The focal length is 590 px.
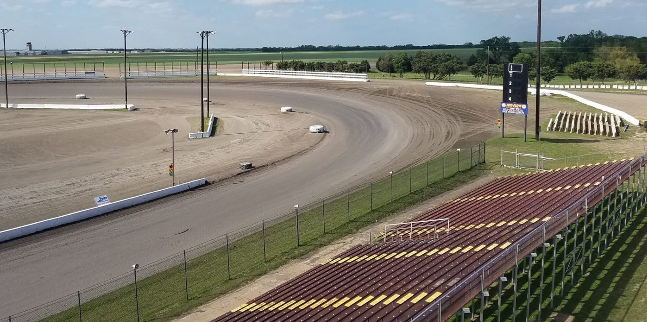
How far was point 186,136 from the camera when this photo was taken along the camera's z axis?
50.8m

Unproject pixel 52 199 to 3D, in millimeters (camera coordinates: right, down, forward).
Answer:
(-14734, 2109, 31903)

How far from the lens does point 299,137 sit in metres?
50.3

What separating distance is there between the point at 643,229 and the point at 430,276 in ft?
43.7

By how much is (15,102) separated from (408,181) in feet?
193

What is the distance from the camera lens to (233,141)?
159ft

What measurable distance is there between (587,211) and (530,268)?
614 cm

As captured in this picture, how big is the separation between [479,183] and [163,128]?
31.5 m

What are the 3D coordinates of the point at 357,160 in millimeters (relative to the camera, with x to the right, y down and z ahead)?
(2380, -20, 41098)

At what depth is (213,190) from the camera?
33747 mm

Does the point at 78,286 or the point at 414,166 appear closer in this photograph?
the point at 78,286

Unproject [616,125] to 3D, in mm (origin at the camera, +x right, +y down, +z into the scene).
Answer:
(24210, -2969, 49178)

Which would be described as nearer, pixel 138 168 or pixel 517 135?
pixel 138 168

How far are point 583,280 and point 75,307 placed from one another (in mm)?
16845

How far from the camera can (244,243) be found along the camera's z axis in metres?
25.3

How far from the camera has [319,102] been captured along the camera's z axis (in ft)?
234

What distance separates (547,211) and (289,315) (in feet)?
37.1

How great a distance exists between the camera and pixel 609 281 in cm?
1937

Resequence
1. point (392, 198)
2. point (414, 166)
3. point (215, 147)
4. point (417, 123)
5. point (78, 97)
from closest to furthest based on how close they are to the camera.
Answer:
1. point (392, 198)
2. point (414, 166)
3. point (215, 147)
4. point (417, 123)
5. point (78, 97)

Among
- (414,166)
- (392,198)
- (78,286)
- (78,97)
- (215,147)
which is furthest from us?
(78,97)

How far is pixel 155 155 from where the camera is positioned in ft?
142

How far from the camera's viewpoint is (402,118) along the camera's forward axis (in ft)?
193
